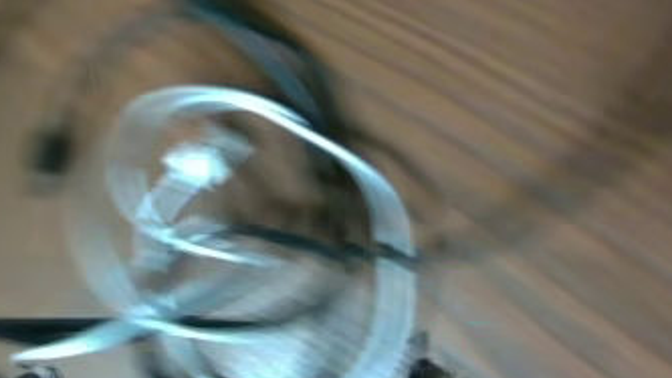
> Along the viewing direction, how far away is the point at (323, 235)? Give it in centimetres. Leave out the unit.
24.8
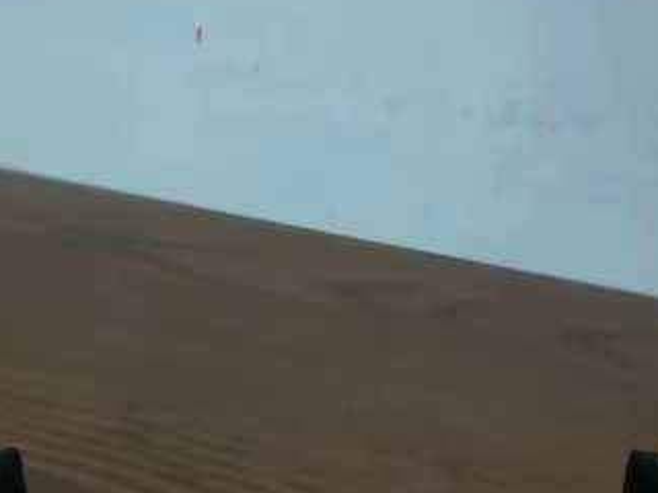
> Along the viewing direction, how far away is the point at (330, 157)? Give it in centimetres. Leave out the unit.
61.9
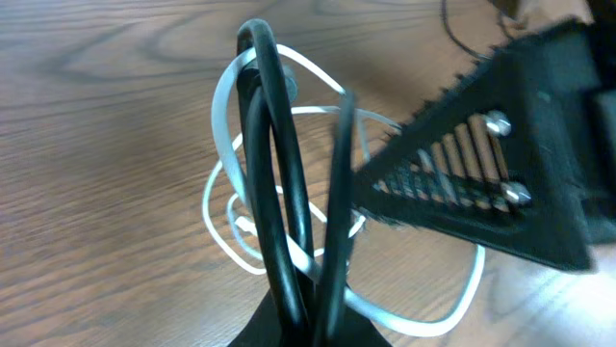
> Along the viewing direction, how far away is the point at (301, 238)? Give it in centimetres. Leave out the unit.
8.0
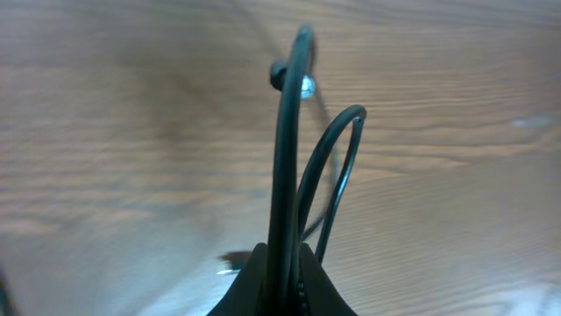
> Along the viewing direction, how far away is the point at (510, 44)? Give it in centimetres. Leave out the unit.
42.2
